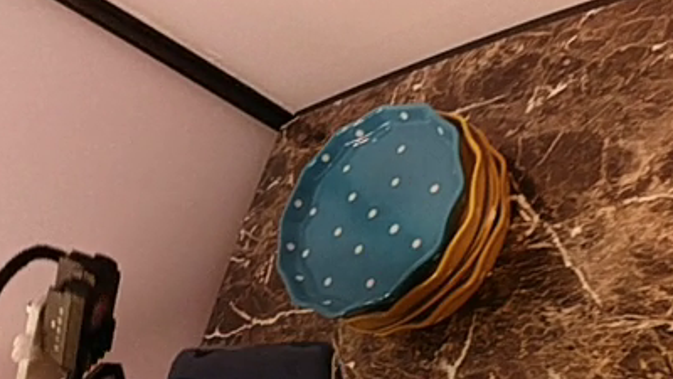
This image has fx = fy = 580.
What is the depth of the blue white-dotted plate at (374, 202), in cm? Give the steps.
Real size ≈ 19.3 cm
Edge pixels: (292, 298), (450, 125)
Size in the image = √((450 - 292)² + (298 - 125)²) = 234 px
Depth = focal length × real size / size in the image = 580 × 19.3 / 234 = 47.8 cm
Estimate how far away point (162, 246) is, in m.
0.804
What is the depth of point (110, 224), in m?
0.755
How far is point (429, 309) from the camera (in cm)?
42.6
